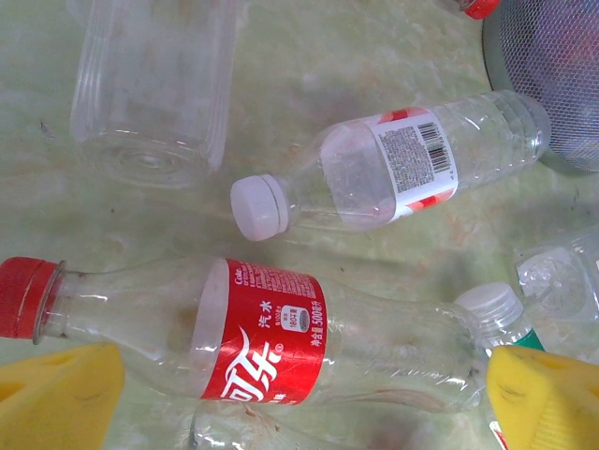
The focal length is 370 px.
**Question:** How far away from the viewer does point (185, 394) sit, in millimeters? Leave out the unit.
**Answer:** 145

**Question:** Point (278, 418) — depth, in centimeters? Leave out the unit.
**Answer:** 20.5

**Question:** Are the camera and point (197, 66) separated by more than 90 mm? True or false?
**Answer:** true

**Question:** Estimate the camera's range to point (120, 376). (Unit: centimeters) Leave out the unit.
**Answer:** 9.5

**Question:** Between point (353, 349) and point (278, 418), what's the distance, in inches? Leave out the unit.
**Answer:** 2.9

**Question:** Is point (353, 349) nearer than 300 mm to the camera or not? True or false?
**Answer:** true

